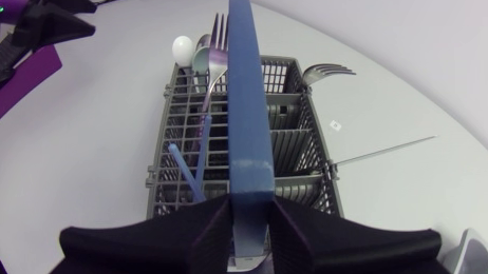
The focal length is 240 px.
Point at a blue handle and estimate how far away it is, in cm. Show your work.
Location: (247, 117)
Edges: (228, 125), (268, 123)
Size in the image = √((268 - 228)² + (125 - 123)²) = 40 px
True size ≈ 1.8 cm
Distance from the camera = focal length × true size / size in the image = 240 × 1.8 / 40 = 10.8 cm
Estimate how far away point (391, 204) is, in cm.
30.2
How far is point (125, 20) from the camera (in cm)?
58.6
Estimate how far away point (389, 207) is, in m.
0.30
